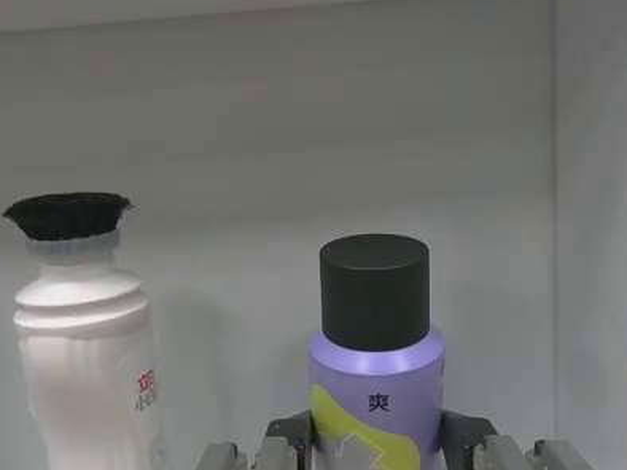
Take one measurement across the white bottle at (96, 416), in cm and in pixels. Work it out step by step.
Real size: about 3.5 cm
Opposite edges: (40, 426), (158, 407)
Size in the image = sqrt((158 - 40)^2 + (426 - 407)^2) = 120 px
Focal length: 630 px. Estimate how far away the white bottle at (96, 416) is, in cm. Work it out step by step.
Depth = focal length * real size / size in the image = 630 * 3.5 / 120 = 18.4 cm
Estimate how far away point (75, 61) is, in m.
0.23
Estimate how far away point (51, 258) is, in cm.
18.1
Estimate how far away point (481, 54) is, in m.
0.24
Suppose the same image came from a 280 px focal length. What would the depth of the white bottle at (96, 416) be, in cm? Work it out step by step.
Depth = focal length * real size / size in the image = 280 * 3.5 / 120 = 8.2 cm
